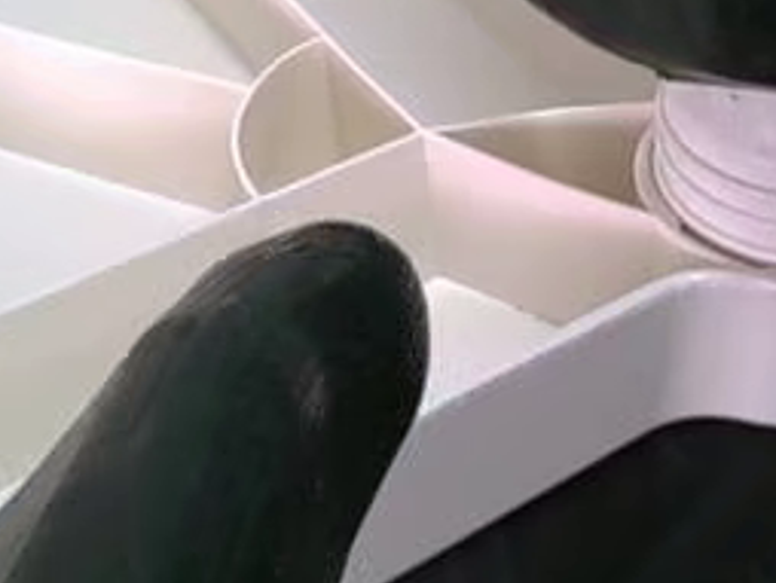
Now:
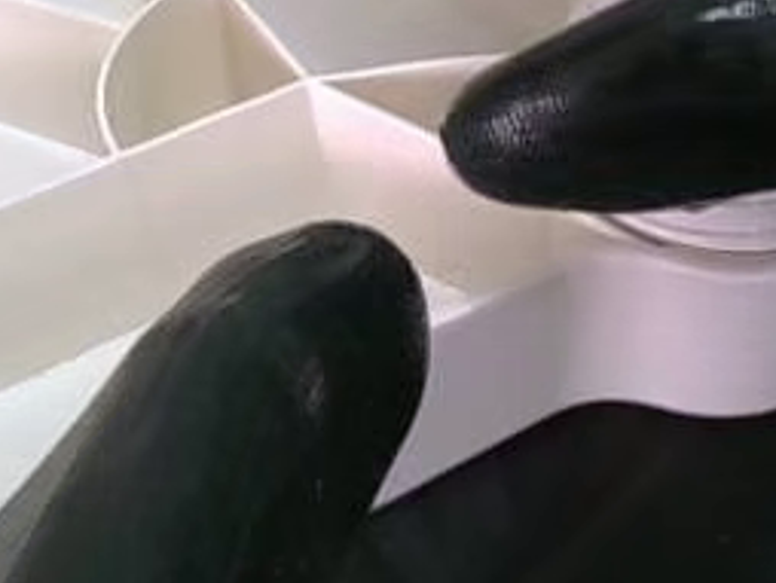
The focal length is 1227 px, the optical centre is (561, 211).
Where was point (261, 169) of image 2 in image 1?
[376, 213]
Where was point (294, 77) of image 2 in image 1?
[409, 129]
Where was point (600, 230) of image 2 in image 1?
[691, 252]
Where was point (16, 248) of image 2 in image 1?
[169, 285]
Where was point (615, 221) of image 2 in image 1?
[708, 248]
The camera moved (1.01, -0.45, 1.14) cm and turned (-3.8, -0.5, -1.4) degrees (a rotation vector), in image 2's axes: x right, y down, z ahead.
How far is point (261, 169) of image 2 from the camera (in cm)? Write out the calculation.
In image 1: (376, 213)
Lens distortion: small
Corrected for the turn = (376, 213) rotated by (3.8, 0.5, 1.4) degrees = (388, 127)
Disparity in x = 388 − 261 = 127 px
Pixels from centre = 388 − 561 = -173 px
Depth = (focal length × move right − pixels from centre × move ahead) ÷ disparity = (1227 × 1.01 − (-173) × 1.14) ÷ 127 = (1239.27 − (-197.22)) ÷ 127 = 1436.49 ÷ 127 = 11.3 cm
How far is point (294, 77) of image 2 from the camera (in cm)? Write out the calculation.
In image 1: (409, 129)
Lens distortion: small
Corrected for the turn = (409, 129) rotated by (3.8, 0.5, 1.4) degrees = (422, 43)
Disparity in x = 422 − 294 = 128 px
Pixels from centre = 422 − 561 = -139 px
Depth = (focal length × move right − pixels from centre × move ahead) ÷ disparity = (1227 × 1.01 − (-139) × 1.14) ÷ 128 = (1239.27 − (-158.46)) ÷ 128 = 1397.73 ÷ 128 = 10.9 cm
